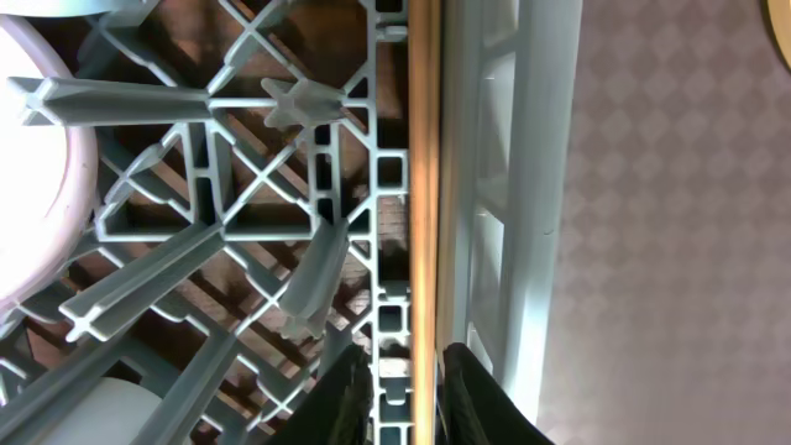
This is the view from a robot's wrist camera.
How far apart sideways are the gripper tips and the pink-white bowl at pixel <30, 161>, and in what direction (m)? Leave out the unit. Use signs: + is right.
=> -0.095
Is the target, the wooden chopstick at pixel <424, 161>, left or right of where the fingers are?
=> right
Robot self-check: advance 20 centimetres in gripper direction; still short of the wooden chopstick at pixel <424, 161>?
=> no
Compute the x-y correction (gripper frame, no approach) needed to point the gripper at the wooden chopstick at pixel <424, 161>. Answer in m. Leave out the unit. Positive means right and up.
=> 0.011, 0.026
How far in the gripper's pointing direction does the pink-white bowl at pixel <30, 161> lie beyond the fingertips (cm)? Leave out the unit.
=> 2.9
